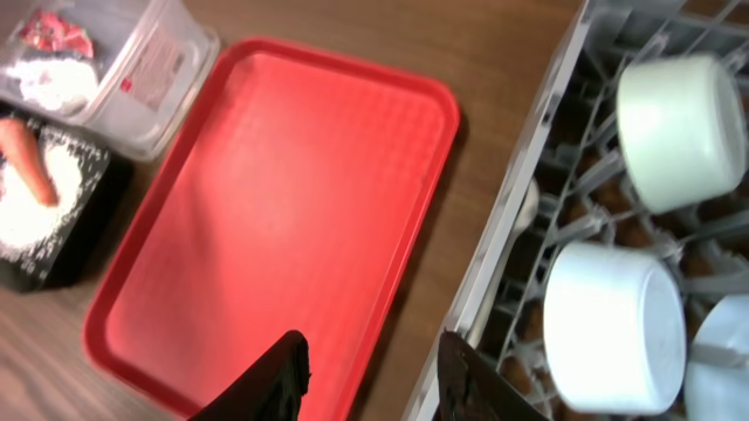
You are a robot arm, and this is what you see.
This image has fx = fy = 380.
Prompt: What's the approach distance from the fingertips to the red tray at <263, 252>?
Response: 273 millimeters

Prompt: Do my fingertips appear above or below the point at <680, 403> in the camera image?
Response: above

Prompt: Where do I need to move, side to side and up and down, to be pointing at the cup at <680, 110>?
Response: right: 200 millimeters, then up: 28 millimeters

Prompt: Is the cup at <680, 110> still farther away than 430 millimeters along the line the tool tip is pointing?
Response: nope

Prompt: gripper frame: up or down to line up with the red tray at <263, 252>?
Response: down

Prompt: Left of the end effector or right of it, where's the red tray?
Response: left

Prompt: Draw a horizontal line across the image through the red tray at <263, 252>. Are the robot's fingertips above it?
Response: nope

